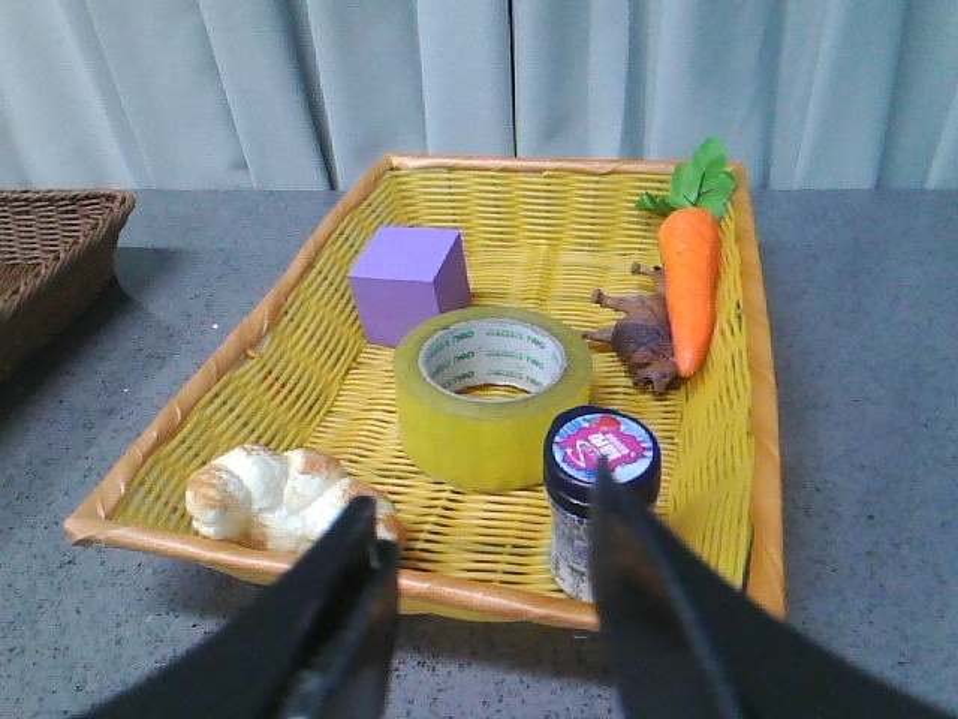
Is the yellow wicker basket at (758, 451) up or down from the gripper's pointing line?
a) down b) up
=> a
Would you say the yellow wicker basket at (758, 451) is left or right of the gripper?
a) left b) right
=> b
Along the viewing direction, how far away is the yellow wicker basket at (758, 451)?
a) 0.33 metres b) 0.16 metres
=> a
